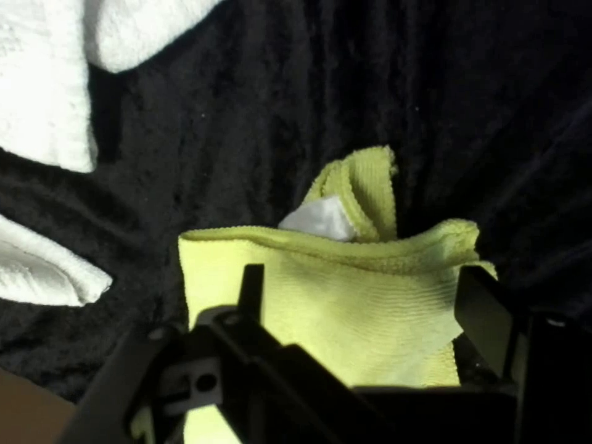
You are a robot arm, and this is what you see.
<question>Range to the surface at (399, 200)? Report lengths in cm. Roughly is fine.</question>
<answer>around 20 centimetres</answer>
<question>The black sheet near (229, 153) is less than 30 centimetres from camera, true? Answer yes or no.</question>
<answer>yes</answer>
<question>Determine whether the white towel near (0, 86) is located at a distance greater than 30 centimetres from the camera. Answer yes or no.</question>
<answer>no</answer>
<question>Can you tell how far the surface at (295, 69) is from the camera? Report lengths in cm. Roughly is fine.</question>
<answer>around 18 centimetres</answer>
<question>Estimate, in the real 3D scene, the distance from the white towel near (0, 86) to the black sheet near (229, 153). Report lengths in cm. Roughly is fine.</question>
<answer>around 10 centimetres</answer>
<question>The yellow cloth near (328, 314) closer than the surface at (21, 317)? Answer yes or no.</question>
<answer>yes</answer>
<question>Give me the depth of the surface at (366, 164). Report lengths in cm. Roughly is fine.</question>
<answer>around 18 centimetres</answer>
